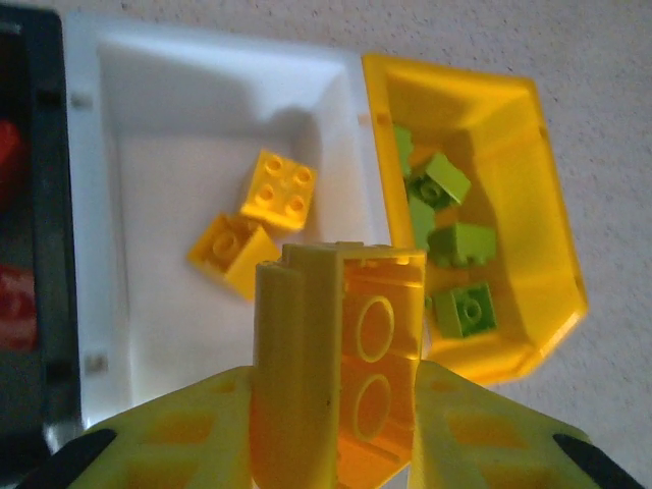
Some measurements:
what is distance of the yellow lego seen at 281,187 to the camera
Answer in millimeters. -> The yellow lego seen at 281,187 sits about 199 mm away.
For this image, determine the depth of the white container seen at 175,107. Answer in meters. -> Close to 0.19 m.
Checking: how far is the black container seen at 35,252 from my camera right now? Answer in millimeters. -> The depth is 123 mm.
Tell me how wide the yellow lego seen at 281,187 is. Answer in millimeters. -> 32 mm
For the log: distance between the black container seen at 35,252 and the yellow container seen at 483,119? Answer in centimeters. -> The distance is about 25 cm.
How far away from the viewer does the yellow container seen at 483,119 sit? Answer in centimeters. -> I'd estimate 26 cm.
